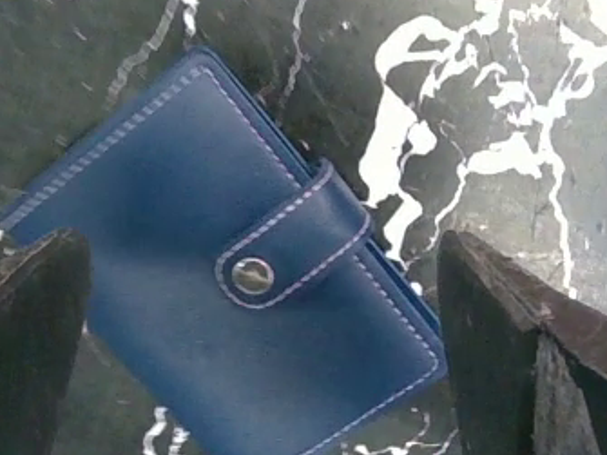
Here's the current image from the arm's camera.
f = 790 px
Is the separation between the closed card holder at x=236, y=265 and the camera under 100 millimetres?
no

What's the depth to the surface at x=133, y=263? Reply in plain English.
From the lens, the surface at x=133, y=263 is about 20.2 centimetres away.

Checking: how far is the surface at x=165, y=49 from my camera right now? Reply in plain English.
Looking through the camera, the surface at x=165, y=49 is about 20.5 centimetres away.

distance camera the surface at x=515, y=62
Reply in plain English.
The distance from the camera to the surface at x=515, y=62 is 20.0 centimetres.

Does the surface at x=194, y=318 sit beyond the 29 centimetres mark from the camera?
no

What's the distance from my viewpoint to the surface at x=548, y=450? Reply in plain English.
The distance between the lens and the surface at x=548, y=450 is 8.8 centimetres.

